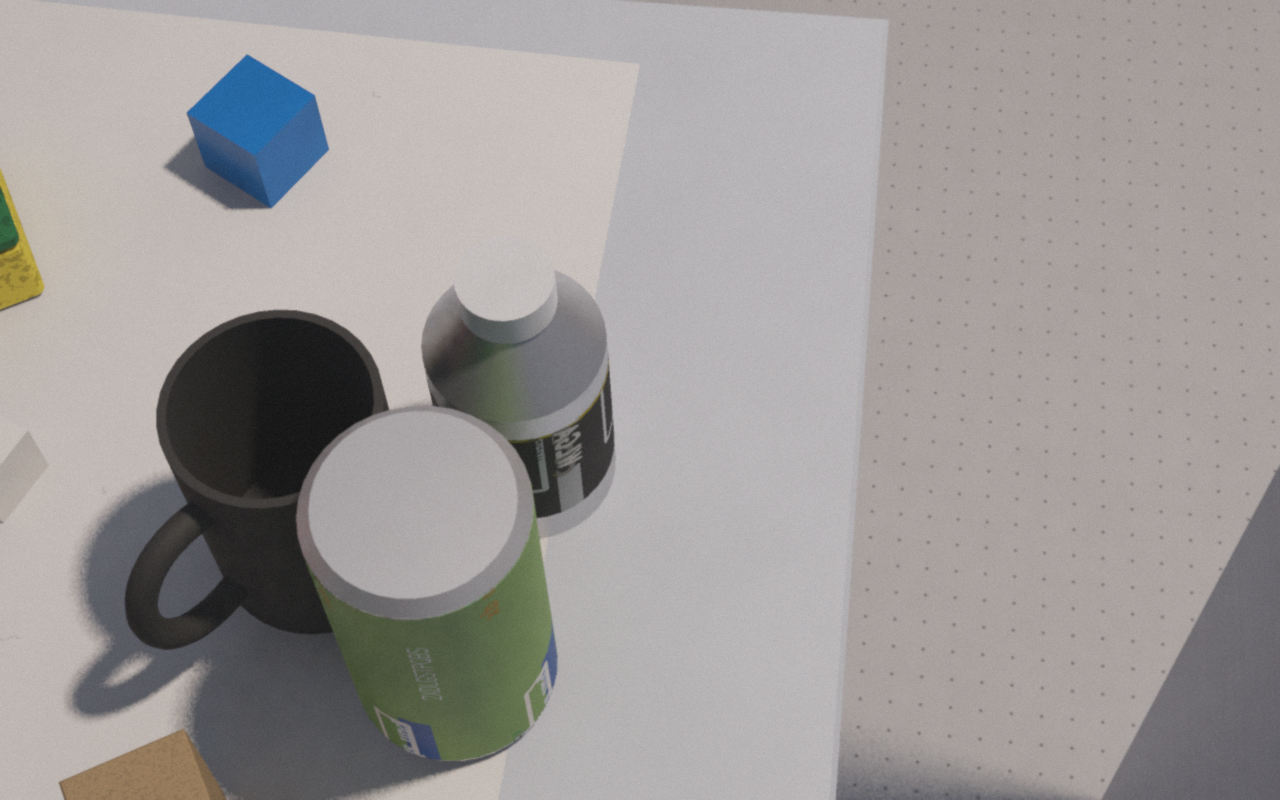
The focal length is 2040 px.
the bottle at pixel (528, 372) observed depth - 61cm
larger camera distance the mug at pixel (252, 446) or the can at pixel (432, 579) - the mug
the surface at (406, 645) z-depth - 57cm
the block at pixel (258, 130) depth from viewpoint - 74cm
